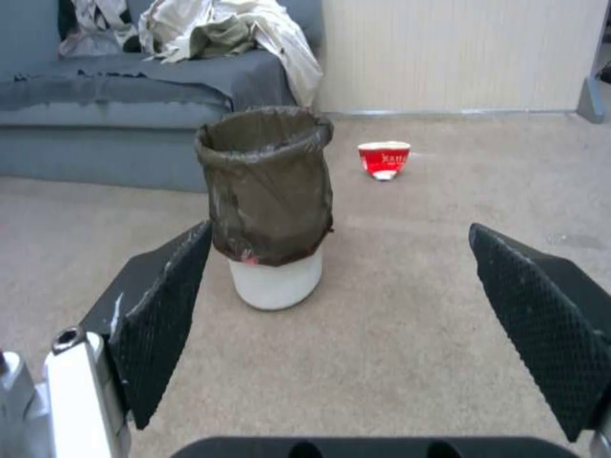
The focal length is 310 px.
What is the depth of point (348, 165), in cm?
111.6
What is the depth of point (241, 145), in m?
0.690
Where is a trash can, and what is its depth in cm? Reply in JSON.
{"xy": [267, 203], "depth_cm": 50.8}
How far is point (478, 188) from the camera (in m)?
0.908
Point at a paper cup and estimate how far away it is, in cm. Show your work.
Pixel: (383, 159)
Opposite edges: (361, 162), (407, 159)
Apparent span = sqrt((407 - 361)^2 + (162 - 159)^2) = 46 px
Physical span ≈ 14.0 cm
Distance = focal length * physical span / apparent span = 310 * 14.0 / 46 = 94.3 cm
